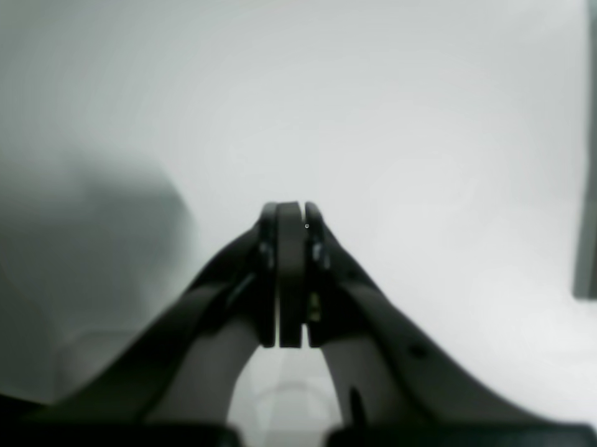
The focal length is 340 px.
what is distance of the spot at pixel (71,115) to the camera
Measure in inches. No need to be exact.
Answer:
7 inches
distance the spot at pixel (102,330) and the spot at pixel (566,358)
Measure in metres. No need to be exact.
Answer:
0.26 metres
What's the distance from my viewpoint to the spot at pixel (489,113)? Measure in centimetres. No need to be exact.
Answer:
20 centimetres
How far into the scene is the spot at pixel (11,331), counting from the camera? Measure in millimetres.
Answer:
176 millimetres
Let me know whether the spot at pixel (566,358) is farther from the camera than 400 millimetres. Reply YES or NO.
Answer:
NO
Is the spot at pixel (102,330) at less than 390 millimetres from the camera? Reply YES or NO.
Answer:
YES
